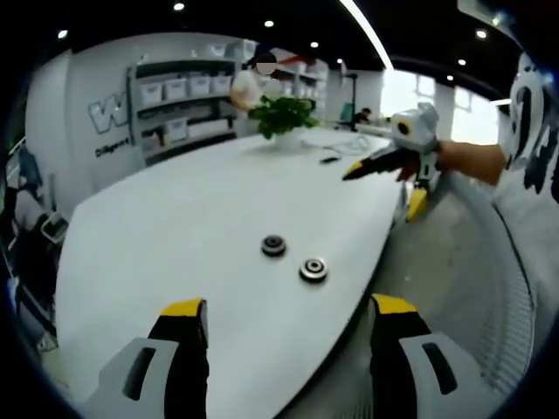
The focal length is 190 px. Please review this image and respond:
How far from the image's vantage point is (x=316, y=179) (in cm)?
60.5

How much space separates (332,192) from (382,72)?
499.8 cm

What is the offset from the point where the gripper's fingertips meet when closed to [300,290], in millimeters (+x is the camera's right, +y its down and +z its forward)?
(18, 52, 139)

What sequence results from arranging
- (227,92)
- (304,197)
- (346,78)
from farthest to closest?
(227,92) > (346,78) > (304,197)

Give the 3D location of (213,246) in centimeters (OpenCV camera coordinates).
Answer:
(-13.7, 6.2, 33.2)

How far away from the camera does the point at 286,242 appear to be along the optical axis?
1.131ft

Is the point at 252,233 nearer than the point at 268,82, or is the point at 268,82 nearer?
the point at 252,233

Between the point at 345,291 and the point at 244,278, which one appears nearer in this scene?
the point at 345,291

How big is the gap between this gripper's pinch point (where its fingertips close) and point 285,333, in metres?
0.122

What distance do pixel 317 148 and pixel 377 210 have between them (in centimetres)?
67.1

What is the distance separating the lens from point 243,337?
19.0 cm

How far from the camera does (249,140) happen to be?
1248 mm

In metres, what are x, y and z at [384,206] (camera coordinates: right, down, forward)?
(0.269, -0.021, 0.452)

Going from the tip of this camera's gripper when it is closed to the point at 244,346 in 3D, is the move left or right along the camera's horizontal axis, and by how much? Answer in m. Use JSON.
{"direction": "left", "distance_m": 0.052}

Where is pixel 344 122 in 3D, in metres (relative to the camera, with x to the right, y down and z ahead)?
(0.689, -1.069, 1.903)

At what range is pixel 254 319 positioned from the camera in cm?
21.4

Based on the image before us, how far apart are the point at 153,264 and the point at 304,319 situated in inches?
11.36

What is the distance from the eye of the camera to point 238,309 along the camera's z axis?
0.225 metres

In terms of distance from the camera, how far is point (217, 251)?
320 millimetres

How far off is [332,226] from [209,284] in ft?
0.870

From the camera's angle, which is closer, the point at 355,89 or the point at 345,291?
the point at 345,291

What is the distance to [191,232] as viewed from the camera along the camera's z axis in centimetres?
36.6

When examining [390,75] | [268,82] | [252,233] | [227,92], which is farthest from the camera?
[390,75]

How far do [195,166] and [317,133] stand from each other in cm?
110.8

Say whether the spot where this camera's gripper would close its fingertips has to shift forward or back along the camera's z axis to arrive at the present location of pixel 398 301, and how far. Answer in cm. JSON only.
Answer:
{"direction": "back", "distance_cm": 2.4}

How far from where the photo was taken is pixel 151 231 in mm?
363

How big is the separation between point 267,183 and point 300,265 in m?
0.343
